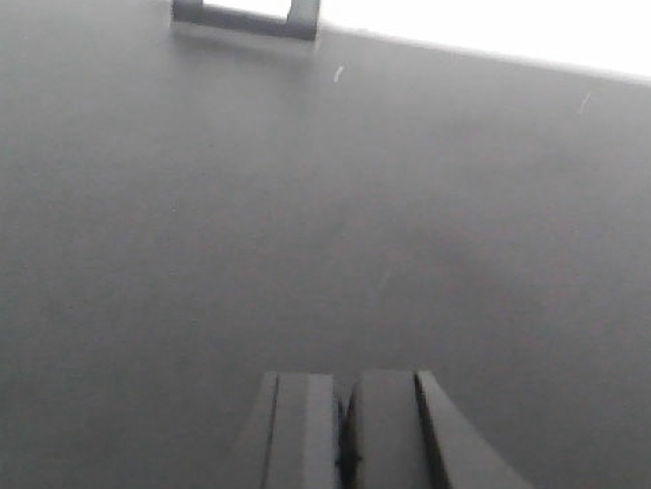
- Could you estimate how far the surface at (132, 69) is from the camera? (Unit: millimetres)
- approx. 576 mm
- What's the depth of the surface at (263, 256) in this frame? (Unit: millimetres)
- approx. 383 mm
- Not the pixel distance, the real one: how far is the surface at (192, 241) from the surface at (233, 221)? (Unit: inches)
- approx. 1.3 in
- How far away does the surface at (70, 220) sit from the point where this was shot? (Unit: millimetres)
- approx. 383 mm
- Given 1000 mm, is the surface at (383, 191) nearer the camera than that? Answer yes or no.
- yes
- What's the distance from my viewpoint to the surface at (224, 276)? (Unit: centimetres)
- approx. 36.3 cm
